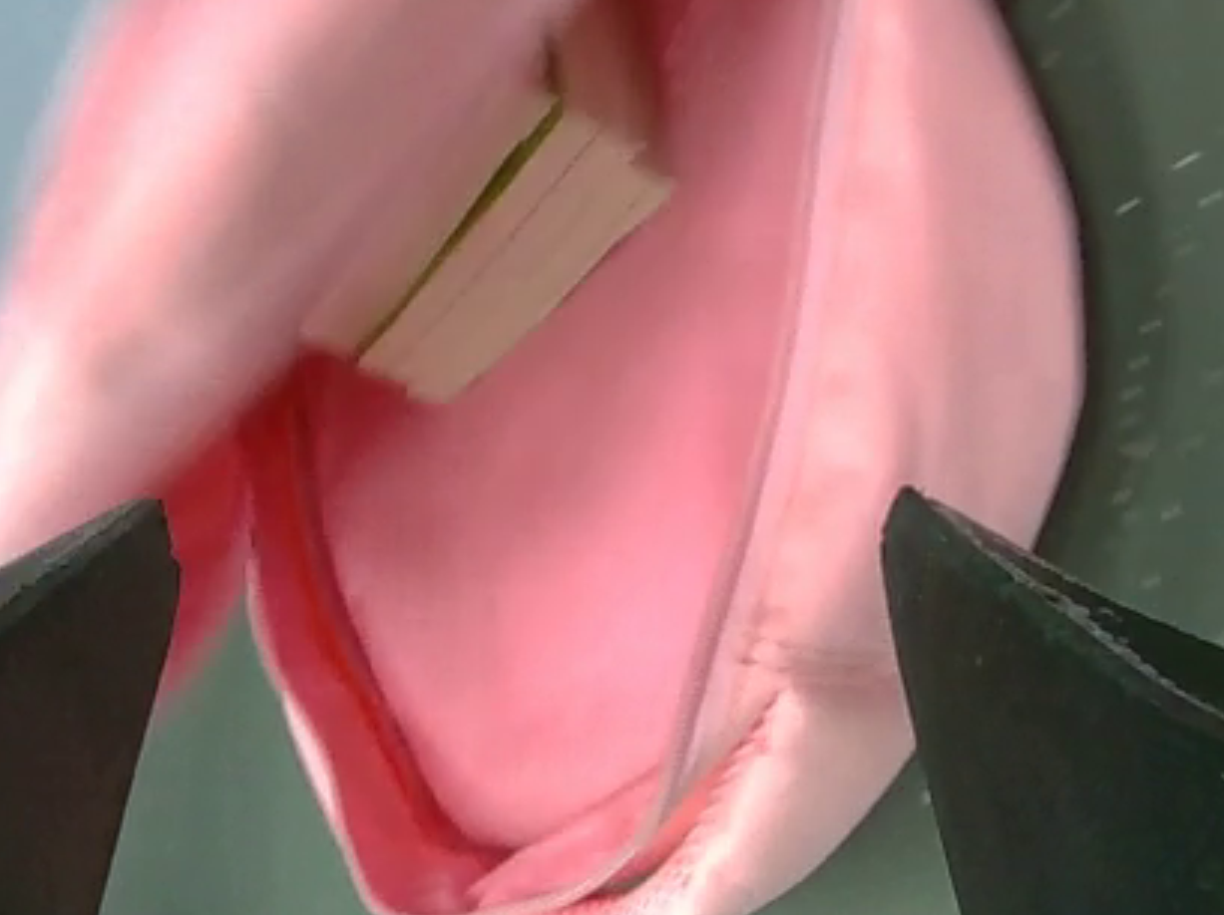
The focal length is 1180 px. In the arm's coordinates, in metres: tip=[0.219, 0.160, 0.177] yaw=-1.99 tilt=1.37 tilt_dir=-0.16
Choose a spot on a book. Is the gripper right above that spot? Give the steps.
Book: at (519, 228)
Spot straight below the gripper: (1156, 640)
Error right in the image: about -0.124 m
Error up in the image: about 0.123 m
Image right, in the arm's axes = (cos(yaw), sin(yaw)) = (cos(-1.99), sin(-1.99)) = (-0.407, -0.913)
Image up, in the arm's axes = (-sin(yaw), cos(yaw)) = (0.913, -0.407)
Move = error right * image right + error up * image up = -0.124 * (-0.407, -0.913) + 0.123 * (0.913, -0.407) = (0.163, 0.063) m
Goal = tip + move = (0.219, 0.160) + (0.163, 0.063) = (0.382, 0.223) m
Length of the move = sqrt(0.163^2 + 0.063^2) = 0.175 m
Lined up (within 0.02 m)? 0.175 >= 0.02, so no
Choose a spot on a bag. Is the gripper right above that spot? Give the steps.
Bag: at (567, 608)
Spot straight below the gripper: (1156, 640)
Error right in the image: about -0.142 m
Error up in the image: about 0.021 m
Image right, in the arm's axes = (cos(yaw), sin(yaw)) = (cos(-1.99), sin(-1.99)) = (-0.407, -0.913)
Image up, in the arm's axes = (-sin(yaw), cos(yaw)) = (0.913, -0.407)
Move = error right * image right + error up * image up = -0.142 * (-0.407, -0.913) + 0.021 * (0.913, -0.407) = (0.077, 0.121) m
Goal = tip + move = (0.219, 0.160) + (0.077, 0.121) = (0.296, 0.281) m
Length of the move = sqrt(0.077^2 + 0.121^2) = 0.143 m
Lined up (within 0.02 m)? 0.143 >= 0.02, so no
